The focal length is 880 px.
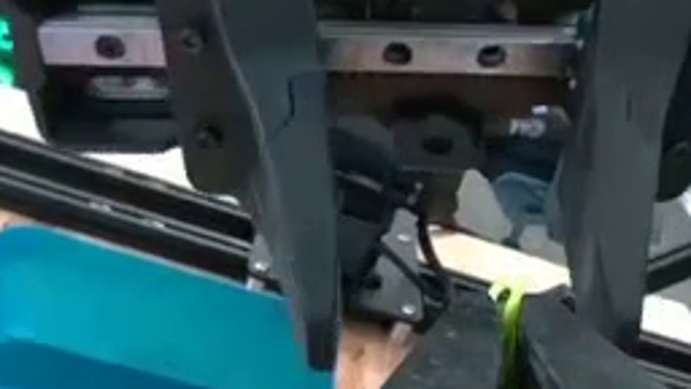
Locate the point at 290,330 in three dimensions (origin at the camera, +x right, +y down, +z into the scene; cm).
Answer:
(-3.0, 7.6, 49.3)

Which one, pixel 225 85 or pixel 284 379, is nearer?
pixel 225 85

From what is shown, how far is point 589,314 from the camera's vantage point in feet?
0.428

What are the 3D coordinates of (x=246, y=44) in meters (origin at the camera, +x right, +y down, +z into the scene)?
(-0.017, -0.027, 0.160)

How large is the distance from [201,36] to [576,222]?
0.261 feet

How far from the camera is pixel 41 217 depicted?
0.613m

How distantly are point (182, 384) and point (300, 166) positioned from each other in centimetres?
38.2

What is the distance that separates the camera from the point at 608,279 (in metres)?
0.131

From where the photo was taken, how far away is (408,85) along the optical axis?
0.655 feet

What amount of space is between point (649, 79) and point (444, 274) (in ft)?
1.596

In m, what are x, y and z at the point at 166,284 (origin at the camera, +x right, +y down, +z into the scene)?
(-0.096, 0.049, 0.485)

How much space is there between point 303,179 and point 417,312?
0.485 m

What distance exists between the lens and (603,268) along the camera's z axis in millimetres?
133

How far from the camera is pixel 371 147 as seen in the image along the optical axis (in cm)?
58.8

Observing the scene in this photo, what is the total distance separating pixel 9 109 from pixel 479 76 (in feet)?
1.951

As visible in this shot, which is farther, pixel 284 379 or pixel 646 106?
pixel 284 379

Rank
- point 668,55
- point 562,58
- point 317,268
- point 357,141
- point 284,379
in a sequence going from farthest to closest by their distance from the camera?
point 357,141 > point 284,379 > point 562,58 > point 668,55 > point 317,268

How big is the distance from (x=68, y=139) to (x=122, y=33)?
3.4 cm

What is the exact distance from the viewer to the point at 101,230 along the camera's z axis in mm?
618

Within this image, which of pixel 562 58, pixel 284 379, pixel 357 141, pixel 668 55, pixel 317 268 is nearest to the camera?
pixel 317 268

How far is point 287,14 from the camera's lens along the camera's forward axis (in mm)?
162

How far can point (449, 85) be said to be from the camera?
0.199 meters

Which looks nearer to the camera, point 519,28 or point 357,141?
point 519,28
